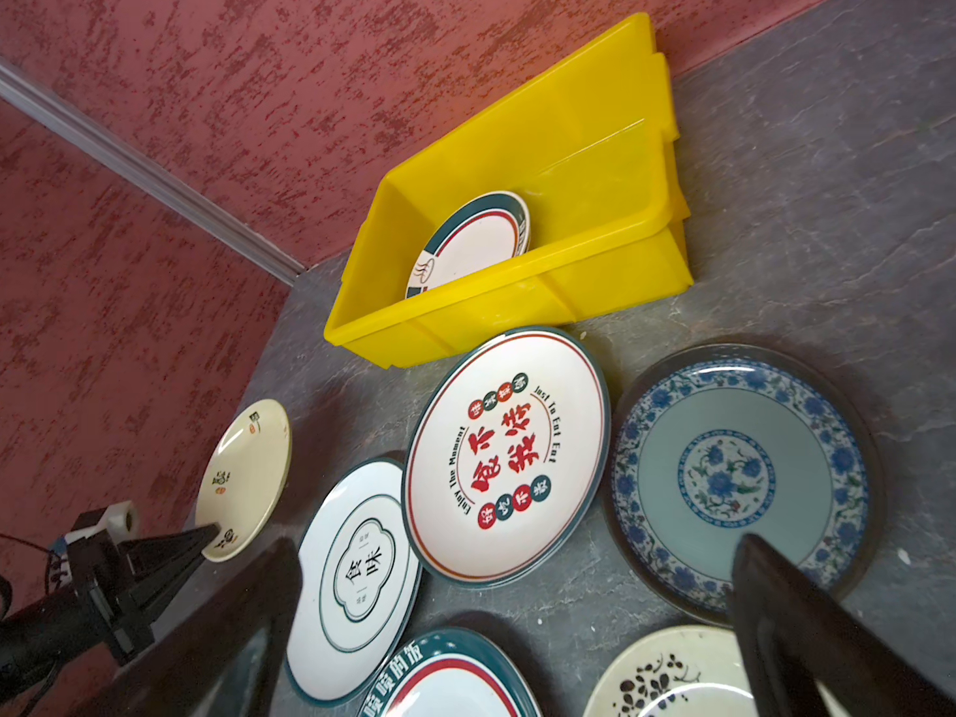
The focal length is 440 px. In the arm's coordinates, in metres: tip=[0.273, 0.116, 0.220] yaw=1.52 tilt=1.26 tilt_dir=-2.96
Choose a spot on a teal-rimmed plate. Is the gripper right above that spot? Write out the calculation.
Teal-rimmed plate: at (448, 674)
Spot straight below the gripper: (746, 651)
Error right in the image ~ -0.192 m
Error up in the image ~ -0.001 m
Image right, in the arm's axes = (cos(yaw), sin(yaw)) = (cos(1.52), sin(1.52)) = (0.051, 0.999)
Image up, in the arm's axes = (-sin(yaw), cos(yaw)) = (-0.999, 0.051)
Move = error right * image right + error up * image up = -0.192 * (0.051, 0.999) + (-0.001) * (-0.999, 0.051) = (-0.009, -0.192) m
Target = tip + move = (0.273, 0.116) + (-0.009, -0.192) = (0.264, -0.076) m
Distance to move = sqrt((-0.009)**2 + (-0.192)**2) = 0.192 m
Lined up (within 0.02 m)? 0.192 >= 0.02, so no
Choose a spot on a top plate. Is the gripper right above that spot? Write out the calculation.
Top plate: at (510, 441)
Spot straight below the gripper: (746, 651)
Error right in the image ~ -0.135 m
Error up in the image ~ 0.142 m
Image right, in the arm's axes = (cos(yaw), sin(yaw)) = (cos(1.52), sin(1.52)) = (0.051, 0.999)
Image up, in the arm's axes = (-sin(yaw), cos(yaw)) = (-0.999, 0.051)
Move = error right * image right + error up * image up = -0.135 * (0.051, 0.999) + 0.142 * (-0.999, 0.051) = (-0.149, -0.128) m
Target = tip + move = (0.273, 0.116) + (-0.149, -0.128) = (0.124, -0.012) m
Distance to move = sqrt((-0.149)**2 + (-0.128)**2) = 0.196 m
Lined up (within 0.02 m)? 0.196 >= 0.02, so no
